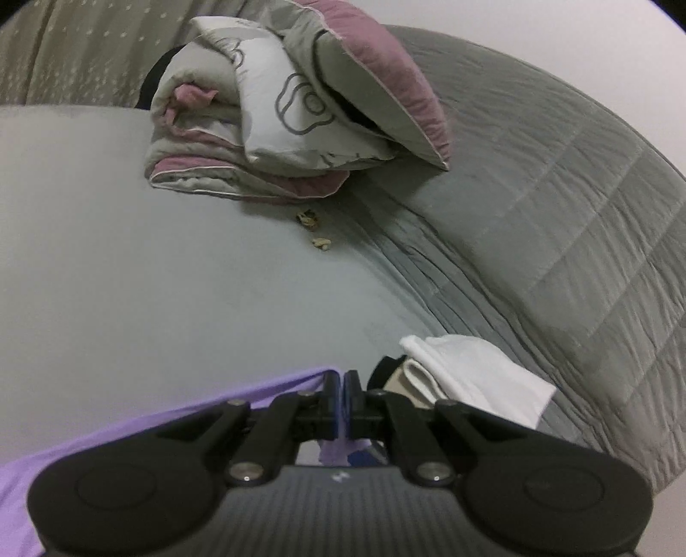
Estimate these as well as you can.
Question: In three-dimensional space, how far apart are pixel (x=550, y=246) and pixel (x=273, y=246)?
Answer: 0.499m.

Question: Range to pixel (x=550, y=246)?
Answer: 0.481m.

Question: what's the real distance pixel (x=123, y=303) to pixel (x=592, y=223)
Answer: 0.732m.

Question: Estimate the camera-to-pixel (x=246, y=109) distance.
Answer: 0.480m.

